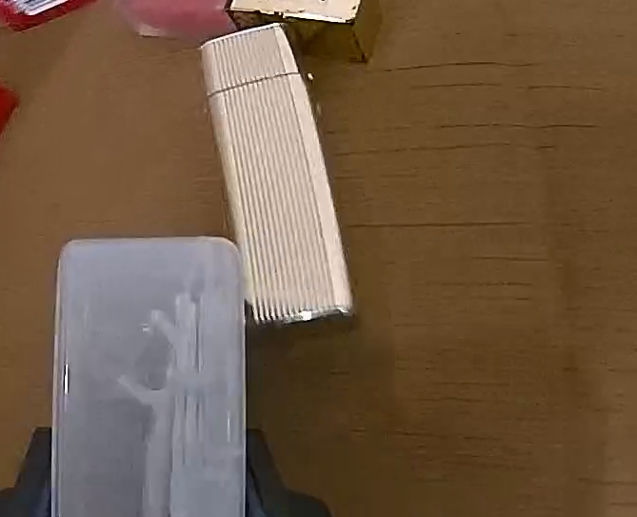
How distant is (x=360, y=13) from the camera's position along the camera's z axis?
150mm

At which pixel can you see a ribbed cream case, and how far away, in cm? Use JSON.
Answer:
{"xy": [276, 184], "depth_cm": 14.3}

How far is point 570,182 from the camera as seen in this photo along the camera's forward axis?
142mm

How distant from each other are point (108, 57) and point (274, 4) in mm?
72

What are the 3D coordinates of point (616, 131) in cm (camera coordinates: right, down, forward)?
(8.3, -3.4, 14.2)

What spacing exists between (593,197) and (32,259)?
0.169 m

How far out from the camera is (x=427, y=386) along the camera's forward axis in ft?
0.454

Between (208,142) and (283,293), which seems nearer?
(283,293)

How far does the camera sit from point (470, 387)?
136 mm

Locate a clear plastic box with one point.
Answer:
[149,469]

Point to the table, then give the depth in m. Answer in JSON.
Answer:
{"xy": [581, 317], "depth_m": 0.134}

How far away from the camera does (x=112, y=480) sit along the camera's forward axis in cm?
8.8

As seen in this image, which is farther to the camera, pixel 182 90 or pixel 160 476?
pixel 182 90

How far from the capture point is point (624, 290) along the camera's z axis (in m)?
0.133

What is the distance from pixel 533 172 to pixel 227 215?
0.277ft

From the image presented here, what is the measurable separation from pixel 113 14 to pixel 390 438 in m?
0.170

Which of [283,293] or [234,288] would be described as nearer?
[234,288]

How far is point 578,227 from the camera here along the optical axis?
0.139 meters

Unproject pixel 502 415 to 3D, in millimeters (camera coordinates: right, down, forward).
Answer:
(45, 35, 133)

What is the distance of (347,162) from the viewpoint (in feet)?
0.519
